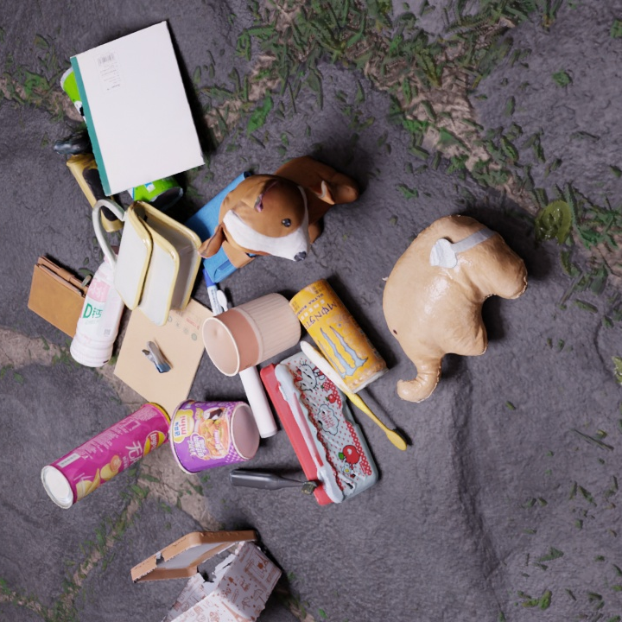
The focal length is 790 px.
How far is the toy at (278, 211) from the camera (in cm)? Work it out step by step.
Opposite edges: (325, 163), (233, 265)
Actual span parallel to the image plane ≈ 16.4 cm
Apparent span = √((325 − 233)² + (265 − 163)²) = 137 px
Depth = focal length × actual span / apparent span = 790 × 16.4 / 137 = 94.6 cm
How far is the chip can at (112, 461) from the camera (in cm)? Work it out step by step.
Opposite edges: (46, 493), (167, 413)
Actual span parallel to the image plane ≈ 22.1 cm
Apparent span = √((167 − 46)² + (493 − 413)²) = 145 px
Depth = focal length × actual span / apparent span = 790 × 22.1 / 145 = 120.4 cm
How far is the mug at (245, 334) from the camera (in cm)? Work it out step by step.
Opposite edges: (207, 354), (294, 313)
Actual span parallel to the image plane ≈ 13.0 cm
Apparent span = √((294 − 207)² + (354 − 313)²) = 96 px
Depth = focal length × actual span / apparent span = 790 × 13.0 / 96 = 107.0 cm
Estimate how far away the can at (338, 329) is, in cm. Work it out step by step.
Opposite edges: (303, 288), (372, 382)
Actual span parallel to the image plane ≈ 14.9 cm
Apparent span = √((372 − 303)² + (382 − 288)²) = 117 px
Depth = focal length × actual span / apparent span = 790 × 14.9 / 117 = 100.6 cm
